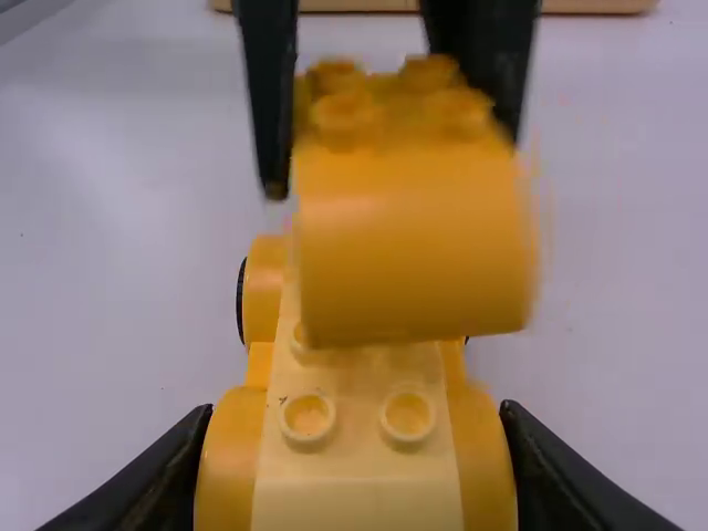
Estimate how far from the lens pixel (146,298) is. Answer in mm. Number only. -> 141
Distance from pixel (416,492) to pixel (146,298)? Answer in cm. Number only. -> 11.0
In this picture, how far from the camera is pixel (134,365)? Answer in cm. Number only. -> 12.3
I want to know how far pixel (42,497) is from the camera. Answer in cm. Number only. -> 10.0
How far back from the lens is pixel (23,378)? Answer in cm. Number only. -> 12.1
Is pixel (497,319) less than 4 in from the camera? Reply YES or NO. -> YES.
